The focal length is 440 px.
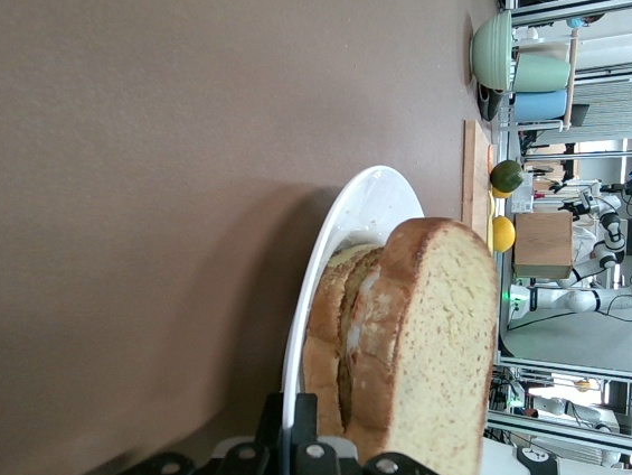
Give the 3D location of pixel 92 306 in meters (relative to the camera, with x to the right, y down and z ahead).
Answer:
(-0.055, 0.017, 0.106)

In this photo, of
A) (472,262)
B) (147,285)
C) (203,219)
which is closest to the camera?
(147,285)

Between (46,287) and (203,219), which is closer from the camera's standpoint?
(46,287)

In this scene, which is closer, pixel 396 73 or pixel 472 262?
pixel 472 262

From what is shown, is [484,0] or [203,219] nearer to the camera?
[203,219]

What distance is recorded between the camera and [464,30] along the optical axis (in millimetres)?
647

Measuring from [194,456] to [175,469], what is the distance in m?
0.036

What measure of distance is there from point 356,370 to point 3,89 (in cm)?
13.5

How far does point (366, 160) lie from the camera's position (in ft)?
0.937

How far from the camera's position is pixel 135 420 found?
11.8 cm

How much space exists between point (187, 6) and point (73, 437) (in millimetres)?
125

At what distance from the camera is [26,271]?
3.63 inches

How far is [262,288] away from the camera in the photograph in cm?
17.5

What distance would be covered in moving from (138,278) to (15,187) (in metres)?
0.039

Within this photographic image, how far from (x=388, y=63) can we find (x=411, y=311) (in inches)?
8.84

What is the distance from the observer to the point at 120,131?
0.114 metres

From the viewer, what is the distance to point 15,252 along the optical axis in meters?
0.090

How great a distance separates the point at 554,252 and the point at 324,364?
2.880 m

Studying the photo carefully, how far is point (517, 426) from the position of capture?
50.17 inches

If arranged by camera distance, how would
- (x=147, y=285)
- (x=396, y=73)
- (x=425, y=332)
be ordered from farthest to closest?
(x=396, y=73) > (x=425, y=332) > (x=147, y=285)

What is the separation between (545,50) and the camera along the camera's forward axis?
96.0 cm

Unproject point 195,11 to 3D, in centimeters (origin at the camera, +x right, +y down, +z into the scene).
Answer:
(-3.8, -7.1, 13.9)

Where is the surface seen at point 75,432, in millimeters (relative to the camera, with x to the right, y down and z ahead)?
(-58, 47, 102)
